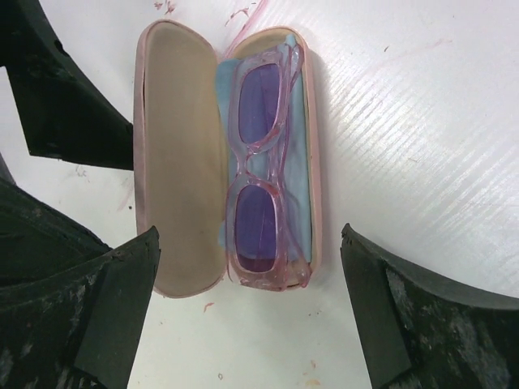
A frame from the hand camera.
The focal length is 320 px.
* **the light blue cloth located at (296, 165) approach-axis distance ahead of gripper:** 5.2 cm
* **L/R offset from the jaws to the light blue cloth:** right: 2.7 cm
